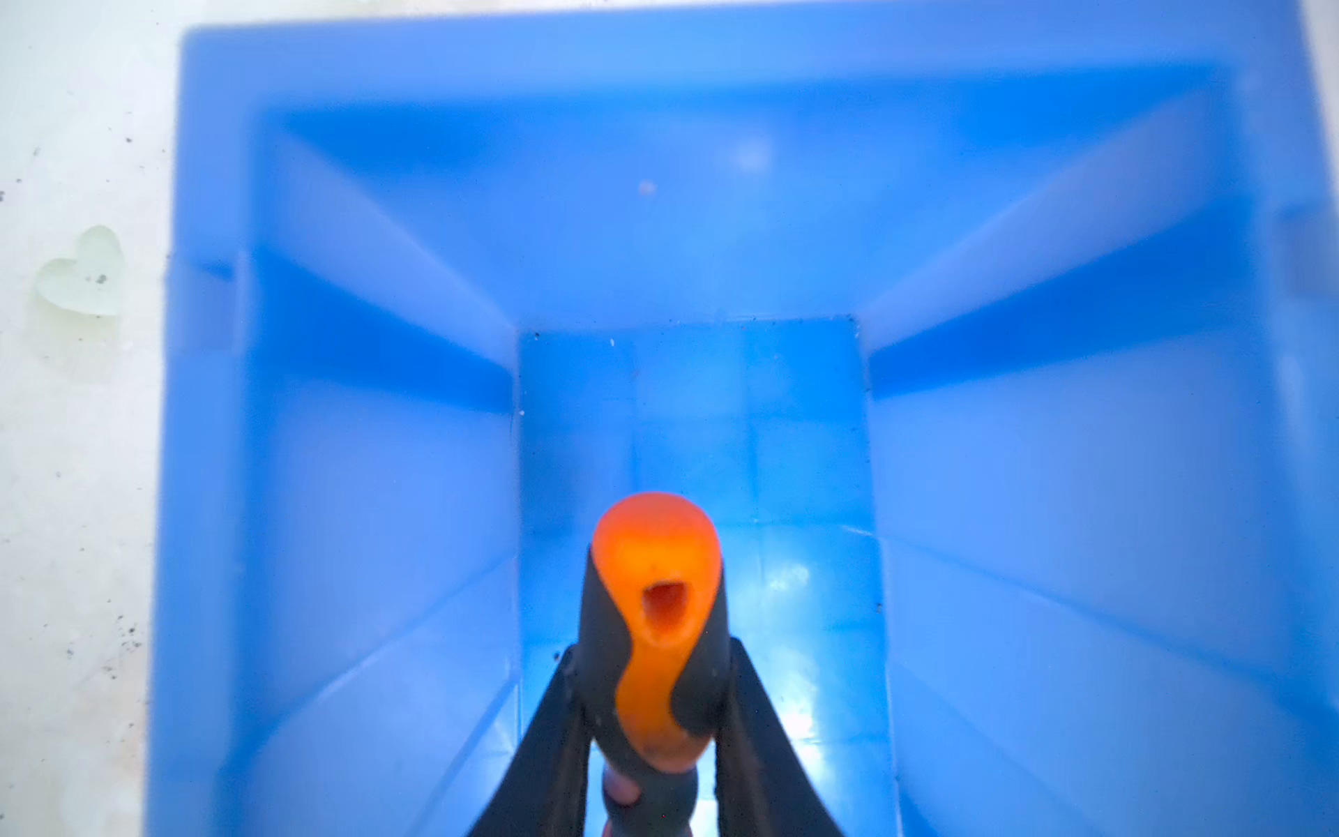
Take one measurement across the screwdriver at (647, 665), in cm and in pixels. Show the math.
True size ≈ 2.3 cm
Endpoints: (576, 665), (729, 665)
Apparent size = 729 - 576 = 153 px
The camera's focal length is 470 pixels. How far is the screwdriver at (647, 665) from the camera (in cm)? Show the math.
Distance from the camera = focal length * true size / apparent size = 470 * 2.3 / 153 = 7.1 cm
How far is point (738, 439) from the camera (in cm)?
16.7
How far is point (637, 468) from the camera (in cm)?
16.7
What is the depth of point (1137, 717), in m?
0.078
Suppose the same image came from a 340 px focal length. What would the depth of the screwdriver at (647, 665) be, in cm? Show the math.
Distance from the camera = focal length * true size / apparent size = 340 * 2.3 / 153 = 5.1 cm
